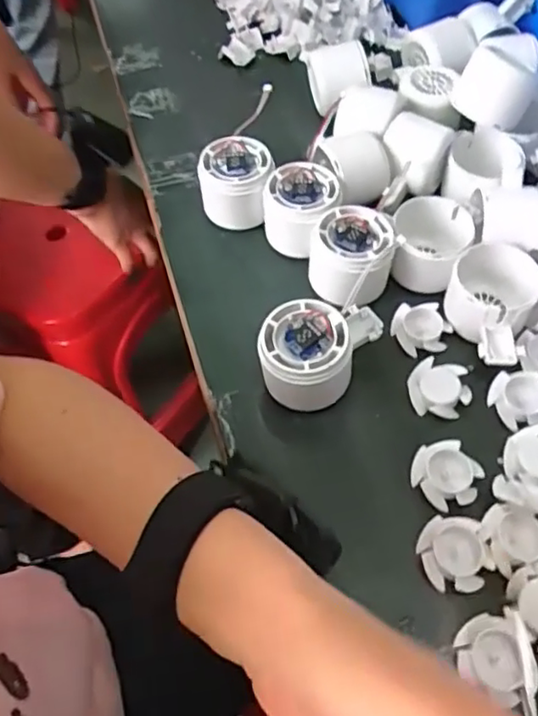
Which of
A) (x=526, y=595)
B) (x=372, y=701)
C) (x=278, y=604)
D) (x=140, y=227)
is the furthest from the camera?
(x=140, y=227)

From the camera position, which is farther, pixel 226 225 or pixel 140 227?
pixel 140 227

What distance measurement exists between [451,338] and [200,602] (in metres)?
0.260

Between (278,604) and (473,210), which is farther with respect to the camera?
(473,210)

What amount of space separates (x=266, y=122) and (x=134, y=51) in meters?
0.175

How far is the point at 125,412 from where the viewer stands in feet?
1.032

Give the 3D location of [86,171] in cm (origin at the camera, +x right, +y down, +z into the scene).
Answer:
(-17.7, -18.1, 59.5)

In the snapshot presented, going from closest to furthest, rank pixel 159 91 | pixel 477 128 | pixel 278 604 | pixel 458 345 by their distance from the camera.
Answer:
pixel 278 604
pixel 458 345
pixel 477 128
pixel 159 91

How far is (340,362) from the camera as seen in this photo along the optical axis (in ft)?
1.214

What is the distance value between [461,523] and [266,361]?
0.148 metres

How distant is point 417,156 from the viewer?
46.3 cm

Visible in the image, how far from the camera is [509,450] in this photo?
0.382 metres

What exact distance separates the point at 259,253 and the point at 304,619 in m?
0.333

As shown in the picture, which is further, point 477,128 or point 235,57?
point 235,57

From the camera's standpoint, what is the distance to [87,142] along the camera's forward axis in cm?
57.4

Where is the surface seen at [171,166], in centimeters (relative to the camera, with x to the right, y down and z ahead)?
(-8.3, -16.5, 52.5)

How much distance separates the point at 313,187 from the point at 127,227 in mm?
298

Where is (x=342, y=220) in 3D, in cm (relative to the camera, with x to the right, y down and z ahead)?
(5.2, -9.8, 43.0)

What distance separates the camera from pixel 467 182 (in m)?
0.460

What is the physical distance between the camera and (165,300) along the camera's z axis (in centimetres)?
92.5

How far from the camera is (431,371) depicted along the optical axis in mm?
409

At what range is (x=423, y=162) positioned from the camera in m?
0.453

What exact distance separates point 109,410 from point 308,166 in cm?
24.8
